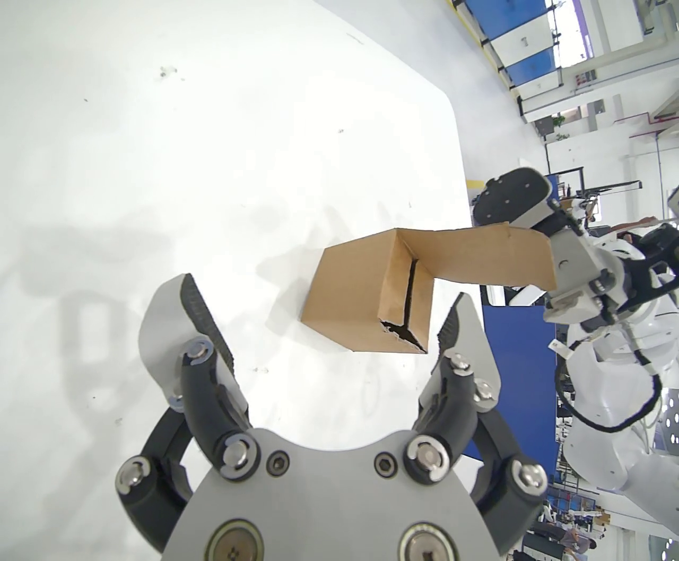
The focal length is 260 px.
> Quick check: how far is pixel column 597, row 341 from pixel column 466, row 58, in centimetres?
432.8cm
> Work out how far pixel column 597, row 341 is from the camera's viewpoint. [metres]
0.269m
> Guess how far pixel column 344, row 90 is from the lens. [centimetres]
29.0cm
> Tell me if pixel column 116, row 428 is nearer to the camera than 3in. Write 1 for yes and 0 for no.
0
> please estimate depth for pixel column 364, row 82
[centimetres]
31.9cm
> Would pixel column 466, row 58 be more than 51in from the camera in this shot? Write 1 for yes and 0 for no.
1
